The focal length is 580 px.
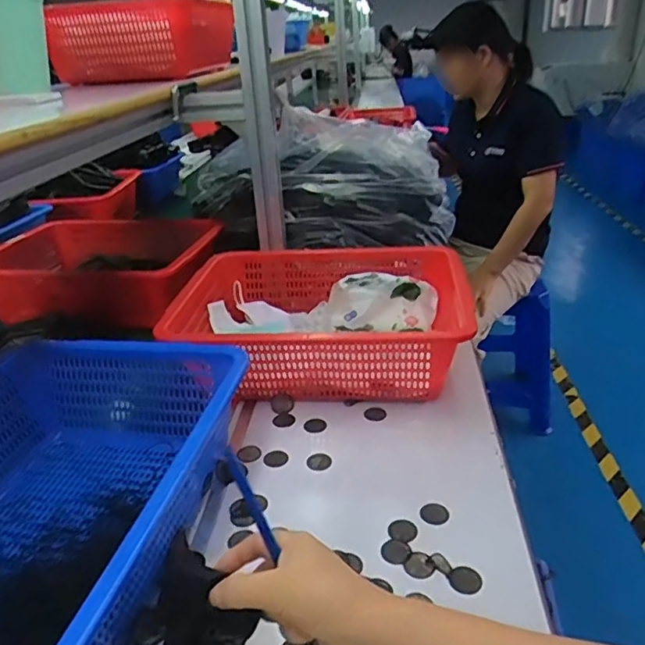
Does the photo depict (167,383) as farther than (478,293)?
No

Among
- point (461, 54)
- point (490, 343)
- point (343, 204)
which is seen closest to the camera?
point (343, 204)

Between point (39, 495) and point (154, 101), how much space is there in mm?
524

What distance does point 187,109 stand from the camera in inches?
33.70

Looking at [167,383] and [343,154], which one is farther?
[343,154]

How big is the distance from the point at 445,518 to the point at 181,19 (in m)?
0.79

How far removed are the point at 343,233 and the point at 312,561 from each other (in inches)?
25.37

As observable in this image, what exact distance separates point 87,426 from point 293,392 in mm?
251

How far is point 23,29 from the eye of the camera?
753 millimetres

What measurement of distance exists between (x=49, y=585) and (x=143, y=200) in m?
1.24

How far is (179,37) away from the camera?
2.971 ft

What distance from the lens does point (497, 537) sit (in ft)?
1.82

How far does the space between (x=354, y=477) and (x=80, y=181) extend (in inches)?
41.94

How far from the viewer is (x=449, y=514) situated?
0.57 meters

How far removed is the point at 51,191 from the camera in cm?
132.2

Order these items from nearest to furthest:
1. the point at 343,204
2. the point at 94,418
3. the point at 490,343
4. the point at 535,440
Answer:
the point at 94,418 → the point at 343,204 → the point at 535,440 → the point at 490,343

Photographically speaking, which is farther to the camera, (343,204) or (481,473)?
(343,204)

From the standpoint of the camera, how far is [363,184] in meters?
1.01

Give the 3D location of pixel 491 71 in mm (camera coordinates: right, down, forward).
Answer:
(380, -564, 1308)

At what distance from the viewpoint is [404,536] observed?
1.786 ft

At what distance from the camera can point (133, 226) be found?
118.9 centimetres

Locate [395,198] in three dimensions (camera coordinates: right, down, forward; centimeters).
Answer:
(12.7, -21.6, 101.4)

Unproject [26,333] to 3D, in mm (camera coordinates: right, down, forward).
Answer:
(-453, 16, 893)
